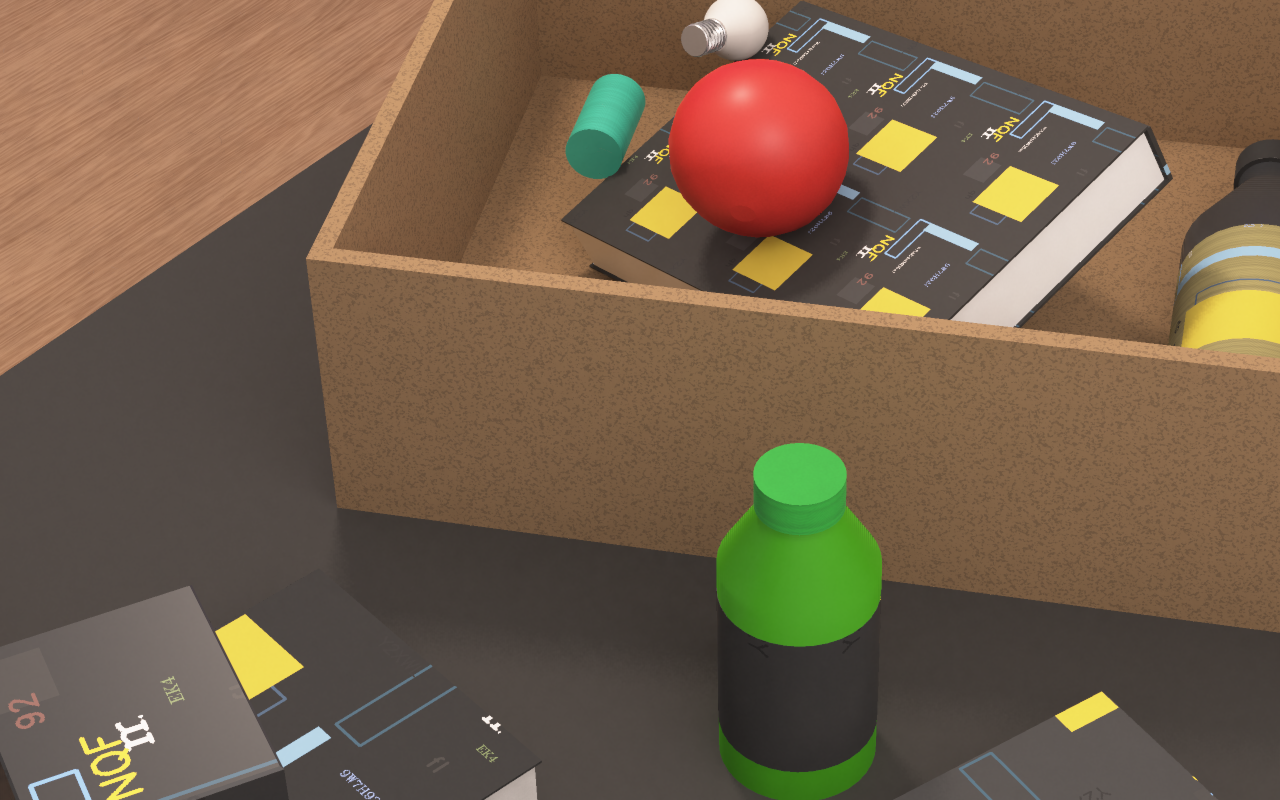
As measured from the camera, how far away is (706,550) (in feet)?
3.672

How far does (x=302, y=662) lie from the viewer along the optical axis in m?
1.047

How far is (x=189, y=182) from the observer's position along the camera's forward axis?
2.424 m

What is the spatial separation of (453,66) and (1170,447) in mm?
343

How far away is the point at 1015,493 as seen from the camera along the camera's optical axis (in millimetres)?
1068

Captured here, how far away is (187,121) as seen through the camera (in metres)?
2.489

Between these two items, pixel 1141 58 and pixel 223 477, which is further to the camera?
pixel 1141 58

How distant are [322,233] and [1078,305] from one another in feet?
1.071

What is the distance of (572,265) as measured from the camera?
1253 millimetres

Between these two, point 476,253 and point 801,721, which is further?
point 476,253

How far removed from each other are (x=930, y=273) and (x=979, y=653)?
141 mm

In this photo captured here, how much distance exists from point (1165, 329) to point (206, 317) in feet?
1.283

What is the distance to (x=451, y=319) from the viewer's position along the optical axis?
1.073 metres

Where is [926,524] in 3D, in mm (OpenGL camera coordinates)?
(104, -45, -1087)

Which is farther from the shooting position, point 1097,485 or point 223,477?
point 223,477

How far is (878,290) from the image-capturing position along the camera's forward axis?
1114 millimetres

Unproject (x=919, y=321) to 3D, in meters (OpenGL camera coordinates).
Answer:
(0.096, 0.027, -1.033)
